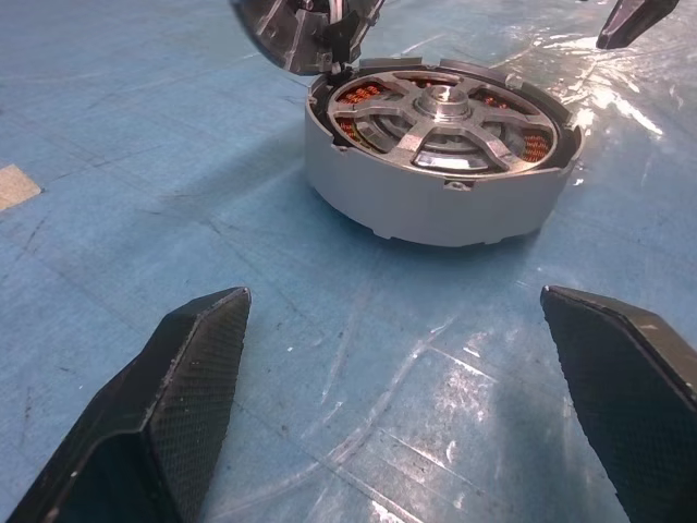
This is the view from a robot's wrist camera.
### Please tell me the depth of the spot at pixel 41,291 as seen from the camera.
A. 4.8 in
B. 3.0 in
A.

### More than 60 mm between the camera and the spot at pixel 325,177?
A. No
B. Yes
B.

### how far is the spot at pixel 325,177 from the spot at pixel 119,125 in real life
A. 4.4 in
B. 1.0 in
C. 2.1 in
A.

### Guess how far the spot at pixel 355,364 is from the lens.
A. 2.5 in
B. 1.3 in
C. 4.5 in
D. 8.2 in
C.

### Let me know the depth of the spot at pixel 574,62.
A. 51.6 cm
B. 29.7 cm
B.

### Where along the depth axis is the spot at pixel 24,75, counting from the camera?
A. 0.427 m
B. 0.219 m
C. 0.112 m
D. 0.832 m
B.

